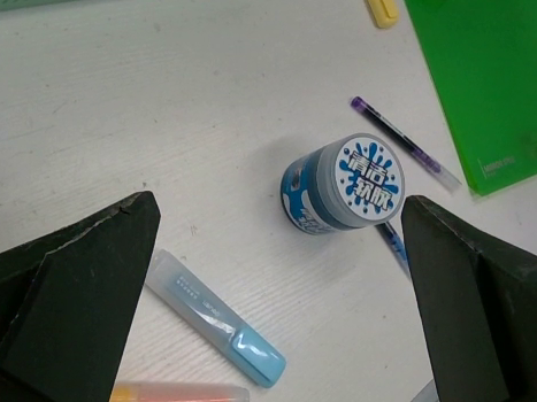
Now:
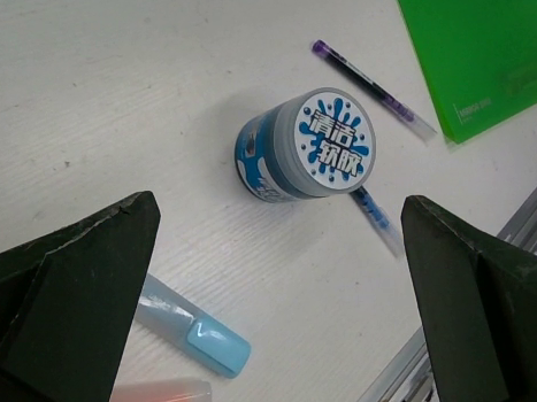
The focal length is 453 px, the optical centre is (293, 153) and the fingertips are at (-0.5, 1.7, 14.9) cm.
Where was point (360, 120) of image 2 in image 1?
[391, 162]
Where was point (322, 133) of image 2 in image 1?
[358, 171]
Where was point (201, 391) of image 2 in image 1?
[241, 395]
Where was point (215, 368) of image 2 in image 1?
[254, 376]
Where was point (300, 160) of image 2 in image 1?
[339, 192]
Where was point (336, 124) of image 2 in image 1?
[370, 164]
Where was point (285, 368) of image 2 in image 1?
[316, 387]
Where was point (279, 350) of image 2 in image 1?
[311, 370]
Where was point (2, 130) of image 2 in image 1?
[98, 153]
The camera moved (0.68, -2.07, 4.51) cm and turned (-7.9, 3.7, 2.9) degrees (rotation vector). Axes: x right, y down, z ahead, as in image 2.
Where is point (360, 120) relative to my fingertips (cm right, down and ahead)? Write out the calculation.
In image 1: (391, 162)
Lens distortion: small
With the camera's turn undone = (391, 162) rotated by (7.9, -3.7, -2.9) degrees = (360, 95)
Parallax in y = 95 - 120 = -25 px
Pixels from centre = 95 - 153 = -58 px
Depth = (focal length * move down - pixels from centre * move ahead) / parallax = (453 * (-2.07) - (-58) * 4.51) / (-25) = (-937.71 - (-261.58)) / (-25) = -676.13 / (-25) = 27.0 cm
Right of the camera = (x - centre x) * depth / focal length = (360 - 293) * 27.0 / 453 = 4.0 cm
Down from the camera = (y - centre y) * depth / focal length = (120 - 153) * 27.0 / 453 = -2.0 cm
Offset = (right, down, depth) - fingertips = (4.0, -2.0, 27.0) - (-0.5, 1.7, 14.9) = (4.5, -3.7, 12.1) cm
Would the fingertips close on that exact spot? no
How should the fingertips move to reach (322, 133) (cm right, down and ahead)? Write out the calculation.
In image 1: (358, 171)
Lens distortion: small
With the camera's turn undone = (358, 171) rotated by (7.9, -3.7, -2.9) degrees = (328, 106)
Parallax in y = 106 - 133 = -27 px
Pixels from centre = 106 - 153 = -47 px
Depth = (focal length * move down - pixels from centre * move ahead) / parallax = (453 * (-2.07) - (-47) * 4.51) / (-27) = (-937.71 - (-211.97)) / (-27) = -725.74 / (-27) = 26.9 cm
Right of the camera = (x - centre x) * depth / focal length = (322 - 293) * 26.9 / 453 = 1.7 cm
Down from the camera = (y - centre y) * depth / focal length = (133 - 153) * 26.9 / 453 = -1.2 cm
Offset = (right, down, depth) - fingertips = (1.7, -1.2, 26.9) - (-0.5, 1.7, 14.9) = (2.2, -2.9, 12.0) cm
Would the fingertips close on that exact spot? no
